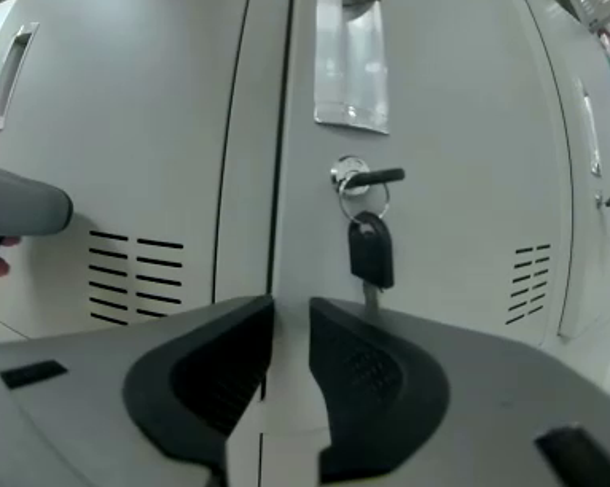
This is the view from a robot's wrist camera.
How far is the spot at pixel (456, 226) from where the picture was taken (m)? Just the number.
0.132
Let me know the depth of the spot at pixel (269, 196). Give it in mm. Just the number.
132
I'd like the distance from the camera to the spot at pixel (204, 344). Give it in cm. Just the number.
7.3
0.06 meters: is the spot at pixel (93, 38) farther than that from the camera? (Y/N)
Y.
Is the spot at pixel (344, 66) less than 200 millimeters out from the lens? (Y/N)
Y.
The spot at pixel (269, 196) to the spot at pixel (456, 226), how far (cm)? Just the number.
11.1
